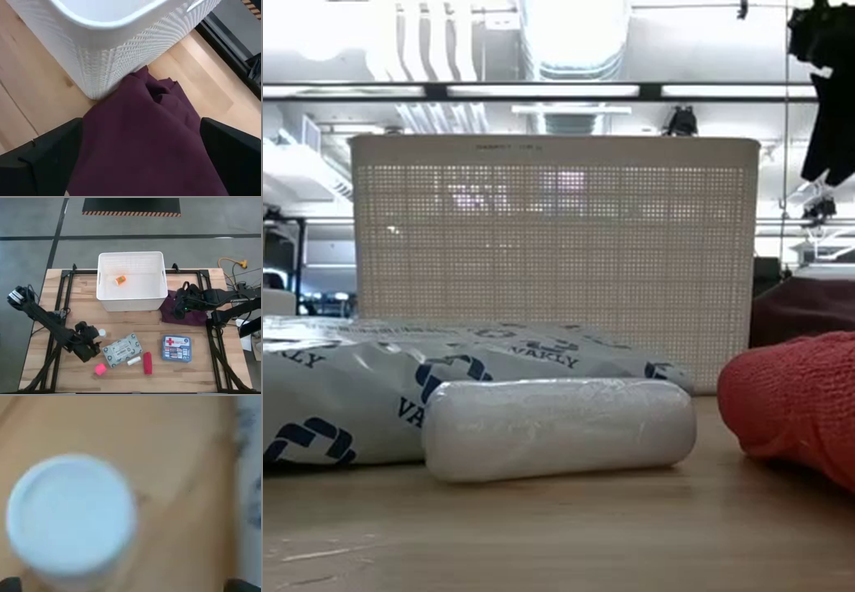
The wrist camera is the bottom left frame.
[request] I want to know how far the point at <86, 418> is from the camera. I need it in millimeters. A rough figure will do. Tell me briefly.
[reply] It's about 215 millimeters away.
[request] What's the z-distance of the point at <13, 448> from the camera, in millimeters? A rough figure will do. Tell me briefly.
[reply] Roughly 204 millimeters.
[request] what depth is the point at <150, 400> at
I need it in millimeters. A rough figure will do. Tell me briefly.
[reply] Approximately 224 millimeters.
